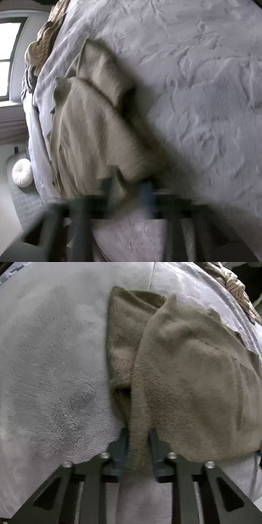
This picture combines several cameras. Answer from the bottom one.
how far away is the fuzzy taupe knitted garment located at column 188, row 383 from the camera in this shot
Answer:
5.3in.
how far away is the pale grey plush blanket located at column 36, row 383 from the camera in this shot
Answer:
4.0in.
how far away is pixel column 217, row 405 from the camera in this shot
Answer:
5.4in.
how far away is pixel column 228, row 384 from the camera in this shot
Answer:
5.8in.
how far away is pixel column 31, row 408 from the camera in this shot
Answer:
3.7in.
